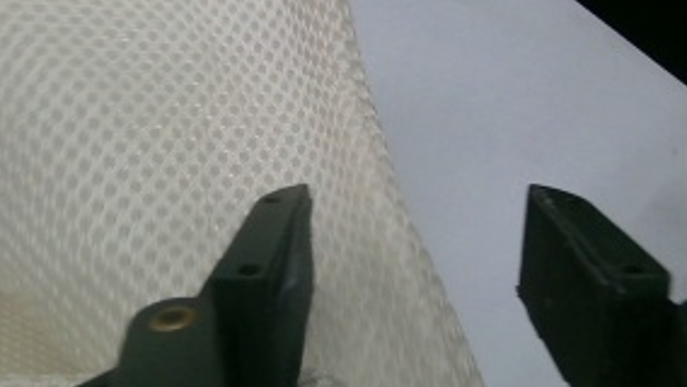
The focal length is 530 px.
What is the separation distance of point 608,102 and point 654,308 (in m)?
0.345

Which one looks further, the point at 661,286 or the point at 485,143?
the point at 485,143

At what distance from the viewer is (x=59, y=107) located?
0.164m

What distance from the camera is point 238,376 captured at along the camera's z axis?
0.075 meters

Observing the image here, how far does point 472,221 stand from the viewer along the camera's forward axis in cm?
29.1

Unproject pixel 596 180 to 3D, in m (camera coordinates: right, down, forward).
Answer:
(0.160, -0.008, 0.325)

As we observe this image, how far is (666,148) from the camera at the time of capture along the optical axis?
351 millimetres

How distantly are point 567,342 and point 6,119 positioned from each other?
16.9 cm

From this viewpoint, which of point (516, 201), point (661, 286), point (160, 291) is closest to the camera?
point (661, 286)

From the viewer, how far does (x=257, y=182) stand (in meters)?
0.161

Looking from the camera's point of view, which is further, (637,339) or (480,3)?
(480,3)

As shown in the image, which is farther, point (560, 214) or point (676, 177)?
point (676, 177)

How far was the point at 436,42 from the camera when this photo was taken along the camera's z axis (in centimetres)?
37.2

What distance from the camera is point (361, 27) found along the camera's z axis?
365 millimetres

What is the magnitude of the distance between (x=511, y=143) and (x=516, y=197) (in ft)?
0.135

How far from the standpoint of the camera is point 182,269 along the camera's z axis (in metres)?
0.152

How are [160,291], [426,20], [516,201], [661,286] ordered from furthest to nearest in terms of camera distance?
[426,20], [516,201], [160,291], [661,286]

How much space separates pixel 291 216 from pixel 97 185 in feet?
0.300

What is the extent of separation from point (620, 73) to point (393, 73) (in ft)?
0.604

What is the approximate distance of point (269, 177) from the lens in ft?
0.529

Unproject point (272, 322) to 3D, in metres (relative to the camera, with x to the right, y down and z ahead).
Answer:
(-0.010, 0.018, 0.074)

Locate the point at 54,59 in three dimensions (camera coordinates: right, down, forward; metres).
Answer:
(-0.090, -0.042, 0.168)
